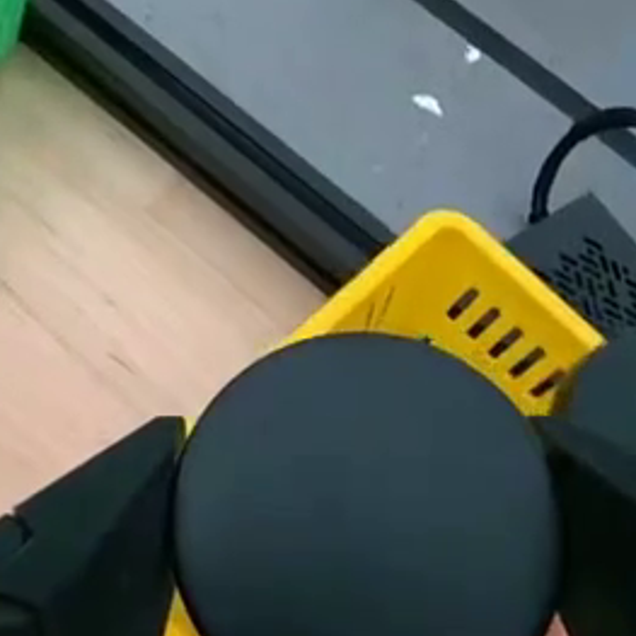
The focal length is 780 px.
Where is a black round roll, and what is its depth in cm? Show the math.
Pixel: (368, 496)
Edges: (175, 535), (557, 535)
Size in the image = 557 − 175 = 382 px
Actual size ≈ 4.1 cm
Distance from the camera = focal length × actual size ÷ size in the image = 780 × 4.1 ÷ 382 = 8.4 cm
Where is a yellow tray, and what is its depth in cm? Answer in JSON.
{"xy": [470, 322], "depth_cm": 19.4}
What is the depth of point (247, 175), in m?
0.227
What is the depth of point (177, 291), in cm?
22.5
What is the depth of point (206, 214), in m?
0.238
